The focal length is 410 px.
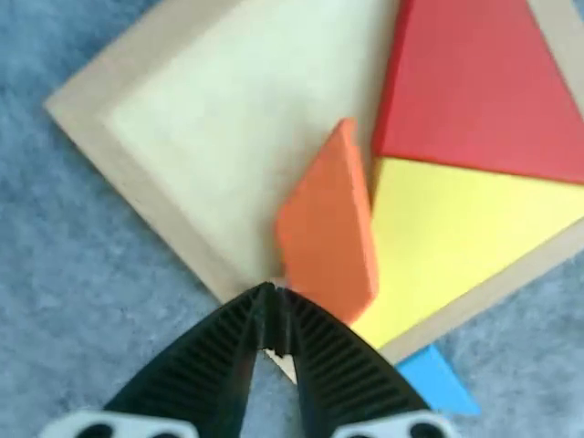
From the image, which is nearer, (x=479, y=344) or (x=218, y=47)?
(x=218, y=47)

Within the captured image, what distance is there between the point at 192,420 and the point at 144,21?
94 millimetres

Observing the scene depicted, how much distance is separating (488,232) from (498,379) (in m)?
0.060

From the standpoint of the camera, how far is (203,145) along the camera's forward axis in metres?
0.115

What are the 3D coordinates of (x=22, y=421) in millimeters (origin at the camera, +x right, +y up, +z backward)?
(-96, -69, -140)

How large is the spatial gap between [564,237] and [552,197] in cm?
1.4

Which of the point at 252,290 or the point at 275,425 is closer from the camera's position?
the point at 252,290

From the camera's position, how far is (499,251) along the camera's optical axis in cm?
12.0

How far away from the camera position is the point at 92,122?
0.111m

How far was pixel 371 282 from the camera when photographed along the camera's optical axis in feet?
0.343

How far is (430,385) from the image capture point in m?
0.136

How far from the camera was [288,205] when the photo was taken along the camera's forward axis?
0.380 ft

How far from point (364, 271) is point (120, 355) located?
0.086m

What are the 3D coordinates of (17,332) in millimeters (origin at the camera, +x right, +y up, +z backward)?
(-90, -36, -130)

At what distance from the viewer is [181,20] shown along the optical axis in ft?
0.344

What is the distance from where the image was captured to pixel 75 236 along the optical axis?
12.1 cm

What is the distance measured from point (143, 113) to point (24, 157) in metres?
0.036

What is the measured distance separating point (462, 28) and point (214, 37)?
0.062 m

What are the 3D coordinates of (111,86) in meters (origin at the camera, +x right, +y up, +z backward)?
(-0.050, 0.035, -0.109)

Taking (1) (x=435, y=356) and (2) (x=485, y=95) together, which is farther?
(1) (x=435, y=356)

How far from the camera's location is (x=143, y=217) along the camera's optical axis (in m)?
0.121
